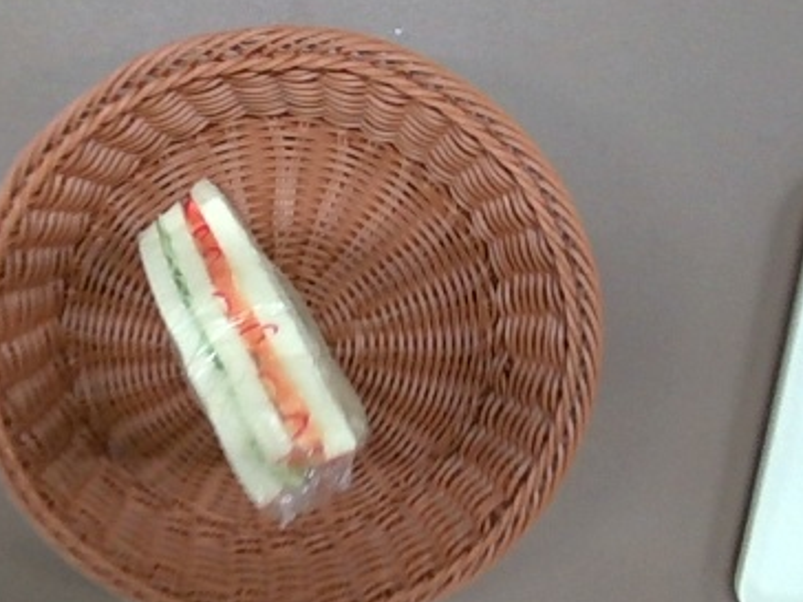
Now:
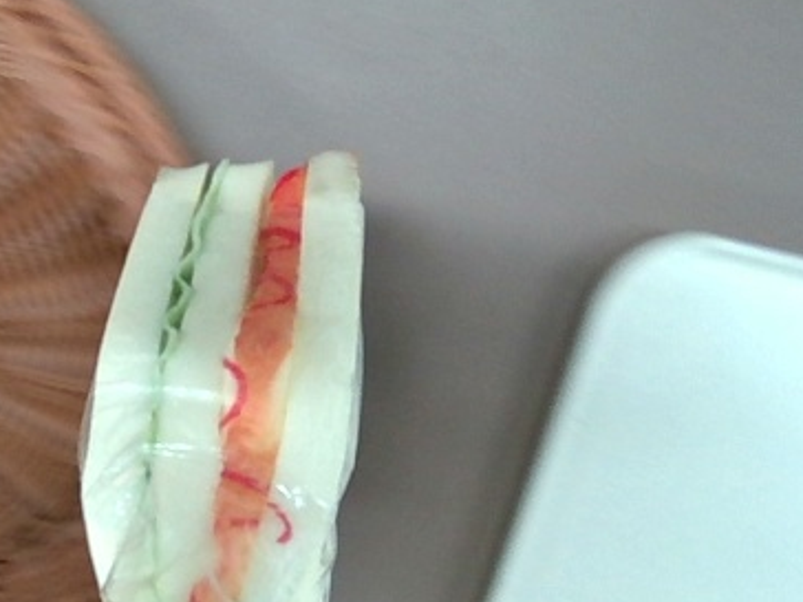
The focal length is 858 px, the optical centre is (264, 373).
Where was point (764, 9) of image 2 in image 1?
out of view
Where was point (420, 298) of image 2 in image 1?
[688, 242]
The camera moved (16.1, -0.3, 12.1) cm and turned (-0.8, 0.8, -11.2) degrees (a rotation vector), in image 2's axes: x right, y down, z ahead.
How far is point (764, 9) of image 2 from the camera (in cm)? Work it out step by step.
Match in image 1: out of view, so can't triangulate
Depth ≈ 27.7 cm
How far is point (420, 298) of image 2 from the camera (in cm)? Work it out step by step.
Match in image 1: (688, 242)
Lens distortion: small
Corrected for the turn = (688, 242) rotated by (0.8, -0.8, 11.2) degrees = (692, 314)
Parallax in x = 692 - 420 = 272 px
Pixels from centre = 692 - 264 = 428 px
Depth = (focal length * move right - pixels from centre * move ahead) / parallax = (858 * 16.1 - 428 * 12.1) / 272 = (13813.8 - 5178.8) / 272 = 8635 / 272 = 31.7 cm
